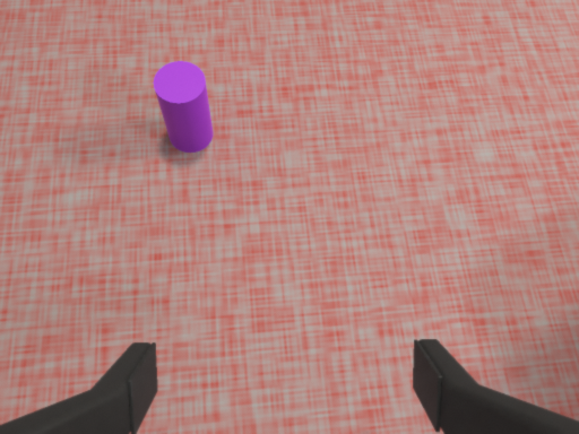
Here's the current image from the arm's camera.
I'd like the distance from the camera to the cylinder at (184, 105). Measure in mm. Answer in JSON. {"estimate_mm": 239}
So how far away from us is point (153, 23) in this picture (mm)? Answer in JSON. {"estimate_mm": 311}
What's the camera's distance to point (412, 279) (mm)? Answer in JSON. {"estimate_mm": 258}
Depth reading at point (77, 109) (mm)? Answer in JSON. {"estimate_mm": 285}
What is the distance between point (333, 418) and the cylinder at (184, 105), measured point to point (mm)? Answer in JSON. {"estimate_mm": 159}
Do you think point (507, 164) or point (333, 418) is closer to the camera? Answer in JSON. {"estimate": "point (333, 418)"}
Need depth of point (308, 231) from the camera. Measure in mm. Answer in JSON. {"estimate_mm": 264}
